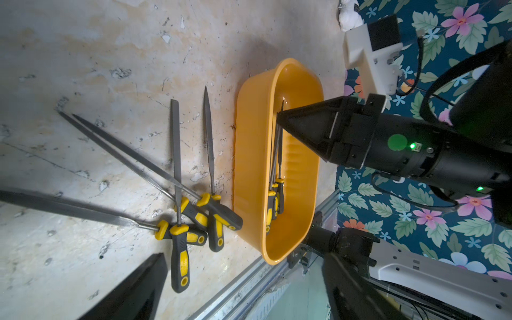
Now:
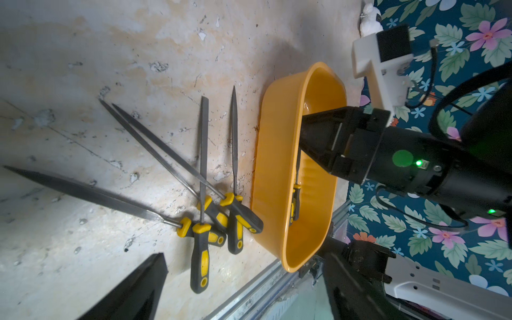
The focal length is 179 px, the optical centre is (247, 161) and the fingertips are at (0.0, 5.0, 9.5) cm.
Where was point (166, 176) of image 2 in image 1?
[138, 181]
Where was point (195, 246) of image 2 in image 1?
[173, 247]
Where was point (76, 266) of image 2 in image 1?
[48, 277]
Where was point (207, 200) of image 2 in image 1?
[184, 202]
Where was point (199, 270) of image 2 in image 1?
[178, 270]
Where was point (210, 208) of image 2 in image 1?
[188, 209]
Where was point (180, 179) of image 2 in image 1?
[153, 183]
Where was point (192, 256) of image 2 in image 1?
[172, 257]
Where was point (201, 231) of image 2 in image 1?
[179, 233]
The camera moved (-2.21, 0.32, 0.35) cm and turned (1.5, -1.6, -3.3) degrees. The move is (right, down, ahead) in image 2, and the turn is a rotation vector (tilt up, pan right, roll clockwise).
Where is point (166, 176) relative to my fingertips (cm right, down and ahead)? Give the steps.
In image 1: (138, 181)
Lens distortion: small
Corrected for the turn = (138, 181) rotated by (-1.5, 1.6, 3.3) degrees = (143, 179)
Disparity in x = 143 - 166 = -23 px
Pixels from centre = 143 - 247 = -104 px
Depth = (focal length * move right - pixels from centre * move ahead) / disparity = (179 * (-2.21) - (-104) * 0.35) / (-23) = (-395.59 - (-36.4)) / (-23) = -359.19 / (-23) = 15.6 cm
Right of the camera = (x - centre x) * depth / focal length = (166 - 247) * 15.6 / 179 = -7.1 cm
Down from the camera = (y - centre y) * depth / focal length = (176 - 161) * 15.6 / 179 = 1.3 cm
Offset = (right, down, depth) - fingertips = (-7.1, 1.3, 15.6) - (0.0, 5.0, 9.5) = (-7.1, -3.7, 6.1) cm
Would closing now pinch that exact spot? no
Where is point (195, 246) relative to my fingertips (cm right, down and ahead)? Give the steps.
In image 1: (173, 247)
Lens distortion: small
Corrected for the turn = (173, 247) rotated by (-1.5, 1.6, 3.3) degrees = (173, 248)
Disparity in x = 173 - 195 = -22 px
Pixels from centre = 173 - 247 = -74 px
Depth = (focal length * move right - pixels from centre * move ahead) / disparity = (179 * (-2.21) - (-74) * 0.35) / (-22) = (-395.59 - (-25.9)) / (-22) = -369.69 / (-22) = 16.8 cm
Right of the camera: about -4.9 cm
Down from the camera: about 7.5 cm
Offset = (right, down, depth) - fingertips = (-4.9, 7.5, 16.8) - (0.0, 5.0, 9.5) = (-4.9, 2.5, 7.3) cm
Would closing now pinch that exact spot? no
